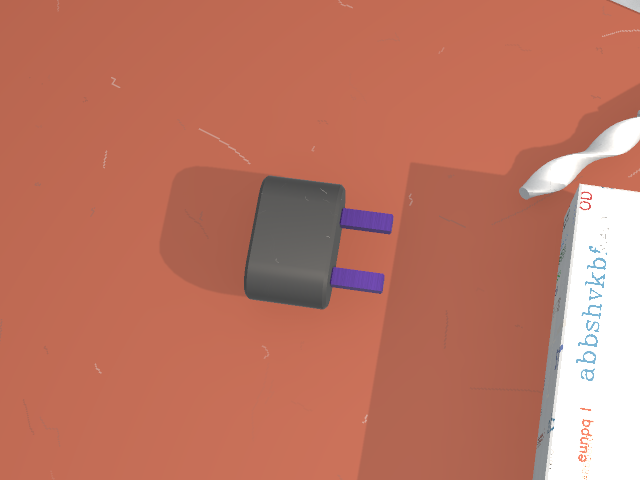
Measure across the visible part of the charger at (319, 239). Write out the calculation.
Actual span ≈ 4.4 cm
Endpoints: (310, 307), (327, 183)
Apparent span = √((327 − 310)² + (307 − 183)²) = 125 px
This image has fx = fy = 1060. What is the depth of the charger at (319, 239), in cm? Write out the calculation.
Depth = focal length × actual span ÷ apparent span = 1060 × 4.4 ÷ 125 = 37.3 cm
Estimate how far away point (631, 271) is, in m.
0.34
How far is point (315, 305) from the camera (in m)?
0.37
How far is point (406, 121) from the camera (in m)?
0.40
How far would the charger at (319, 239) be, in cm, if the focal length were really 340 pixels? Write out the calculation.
Depth = focal length × actual span ÷ apparent span = 340 × 4.4 ÷ 125 = 12.0 cm
